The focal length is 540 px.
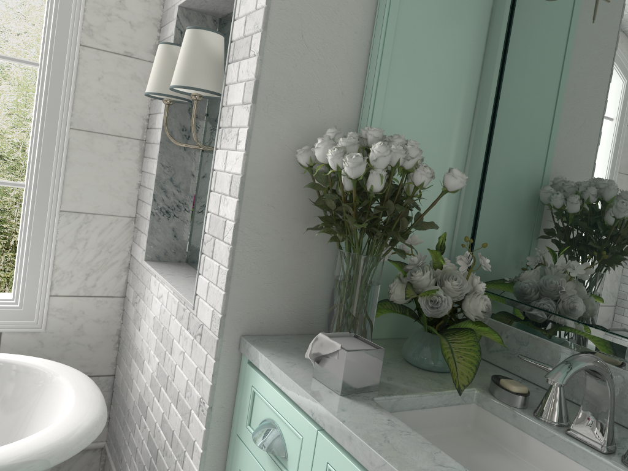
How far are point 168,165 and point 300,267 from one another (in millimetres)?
976

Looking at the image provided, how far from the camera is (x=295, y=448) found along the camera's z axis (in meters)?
1.28

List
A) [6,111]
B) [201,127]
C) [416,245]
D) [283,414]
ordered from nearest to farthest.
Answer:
[283,414]
[416,245]
[201,127]
[6,111]

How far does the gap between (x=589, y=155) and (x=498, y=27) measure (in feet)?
1.84

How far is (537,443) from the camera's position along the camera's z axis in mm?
1272

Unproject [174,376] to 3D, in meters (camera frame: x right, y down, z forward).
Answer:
(-0.48, 0.56, 1.85)

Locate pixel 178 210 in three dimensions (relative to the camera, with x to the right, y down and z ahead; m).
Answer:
(-0.60, -0.01, 2.39)

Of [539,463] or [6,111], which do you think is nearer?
[539,463]

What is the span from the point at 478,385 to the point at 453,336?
151 millimetres

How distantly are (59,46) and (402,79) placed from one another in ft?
5.03

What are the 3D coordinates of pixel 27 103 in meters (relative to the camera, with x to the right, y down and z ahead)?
(-3.56, -1.36, 6.74)

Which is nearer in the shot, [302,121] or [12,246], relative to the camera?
[302,121]

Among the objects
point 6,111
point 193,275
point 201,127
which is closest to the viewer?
point 193,275

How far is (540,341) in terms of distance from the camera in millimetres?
1540

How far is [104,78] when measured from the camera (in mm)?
2428

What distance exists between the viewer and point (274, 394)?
1.38m

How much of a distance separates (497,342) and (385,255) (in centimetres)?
42

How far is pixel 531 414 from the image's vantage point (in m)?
1.32

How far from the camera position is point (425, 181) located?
52.6 inches

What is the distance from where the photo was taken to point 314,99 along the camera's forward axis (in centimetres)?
160

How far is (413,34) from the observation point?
1.68 m

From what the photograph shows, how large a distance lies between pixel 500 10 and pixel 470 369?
1160 millimetres

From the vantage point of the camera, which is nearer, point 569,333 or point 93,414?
point 569,333
